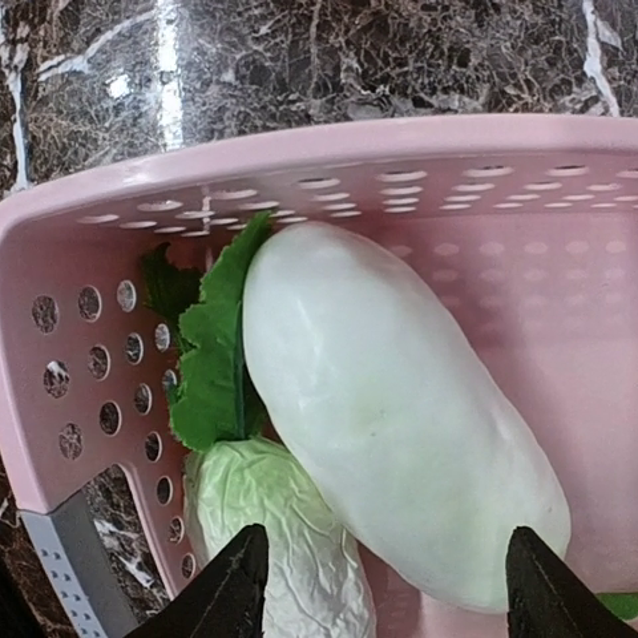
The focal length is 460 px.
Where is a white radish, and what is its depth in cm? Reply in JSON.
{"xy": [382, 399], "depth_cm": 10.0}
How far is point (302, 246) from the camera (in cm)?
9.9
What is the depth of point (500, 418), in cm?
11.1
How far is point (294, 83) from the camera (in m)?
0.137
